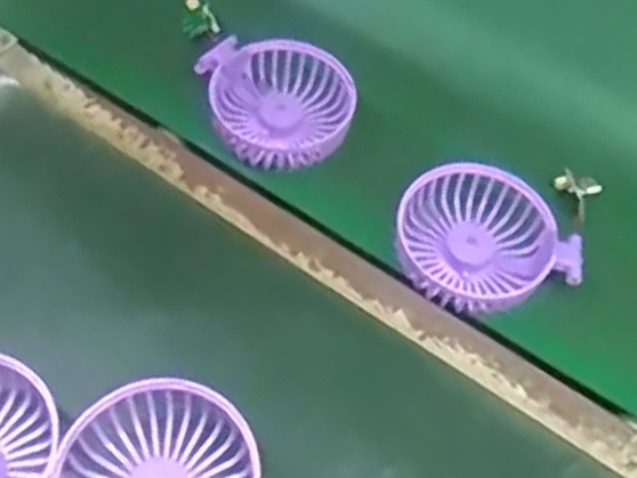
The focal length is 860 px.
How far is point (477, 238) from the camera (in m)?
0.479
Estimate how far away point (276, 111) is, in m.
0.533
